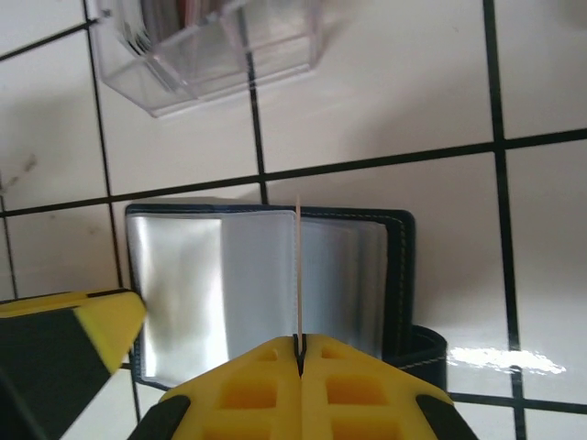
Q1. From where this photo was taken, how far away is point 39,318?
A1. About 0.147m

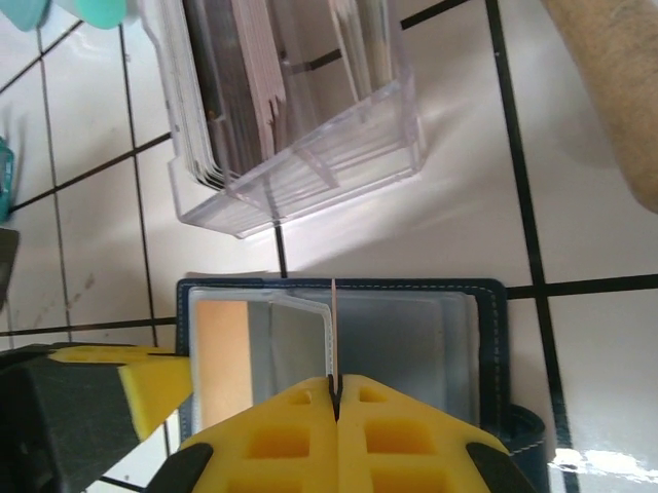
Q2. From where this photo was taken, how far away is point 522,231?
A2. About 0.127m

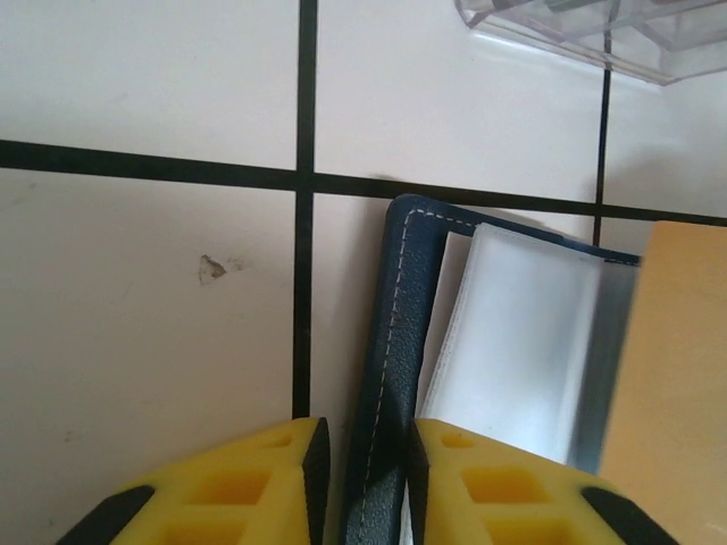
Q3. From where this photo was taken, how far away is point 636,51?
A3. About 0.142m

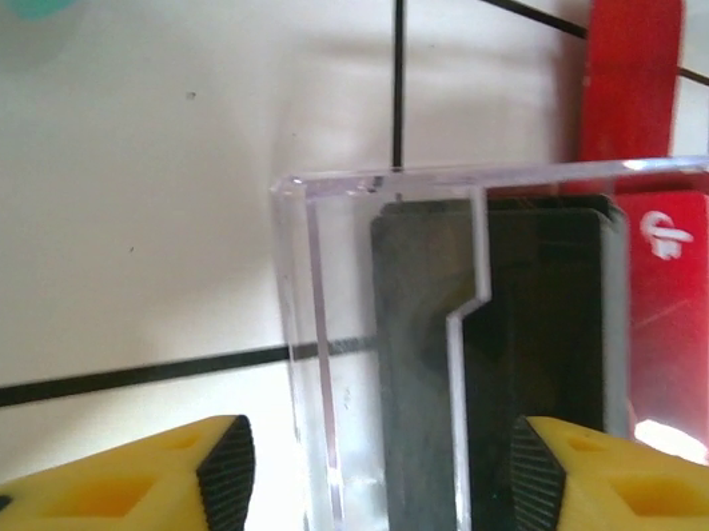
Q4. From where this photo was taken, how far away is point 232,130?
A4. About 0.115m

